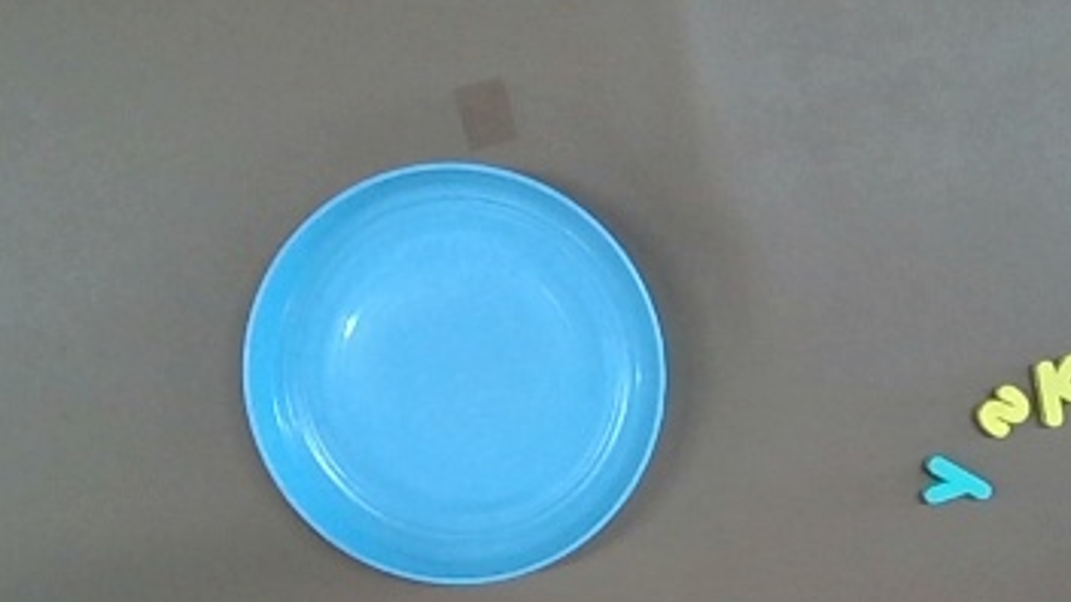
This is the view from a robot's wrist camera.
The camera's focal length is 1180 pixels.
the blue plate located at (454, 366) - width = 0.197 m
